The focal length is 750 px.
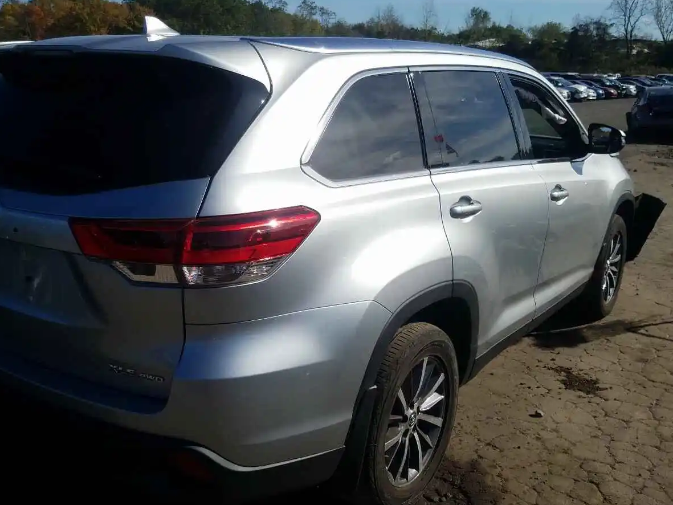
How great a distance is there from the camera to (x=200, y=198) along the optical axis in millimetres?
2289

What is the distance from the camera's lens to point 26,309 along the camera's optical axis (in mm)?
2525

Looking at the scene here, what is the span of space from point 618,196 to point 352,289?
11.0ft

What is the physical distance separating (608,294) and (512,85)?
7.38ft

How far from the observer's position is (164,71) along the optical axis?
2.52 m

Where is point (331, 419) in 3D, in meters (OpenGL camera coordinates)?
(-0.02, -0.58, -2.60)

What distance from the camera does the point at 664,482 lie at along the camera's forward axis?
3589 mm

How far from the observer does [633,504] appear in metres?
3.40

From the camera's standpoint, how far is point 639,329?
5.64 m

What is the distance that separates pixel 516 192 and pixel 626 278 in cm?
367

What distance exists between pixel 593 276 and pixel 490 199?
209cm

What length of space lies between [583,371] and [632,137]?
18394 millimetres

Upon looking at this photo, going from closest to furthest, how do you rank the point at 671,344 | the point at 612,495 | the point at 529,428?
the point at 612,495 < the point at 529,428 < the point at 671,344

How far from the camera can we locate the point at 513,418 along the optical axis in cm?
421

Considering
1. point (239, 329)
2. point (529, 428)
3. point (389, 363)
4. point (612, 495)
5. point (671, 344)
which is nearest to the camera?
point (239, 329)

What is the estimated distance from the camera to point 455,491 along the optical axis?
3443mm

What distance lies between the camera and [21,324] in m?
2.55

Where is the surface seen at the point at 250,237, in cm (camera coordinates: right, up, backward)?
(-27, 5, -233)

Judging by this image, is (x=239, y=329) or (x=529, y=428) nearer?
(x=239, y=329)

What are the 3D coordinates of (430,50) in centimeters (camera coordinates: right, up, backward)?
(45, 96, -358)

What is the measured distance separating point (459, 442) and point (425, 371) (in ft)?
2.98

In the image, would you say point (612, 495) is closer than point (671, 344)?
Yes

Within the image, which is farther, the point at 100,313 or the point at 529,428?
the point at 529,428
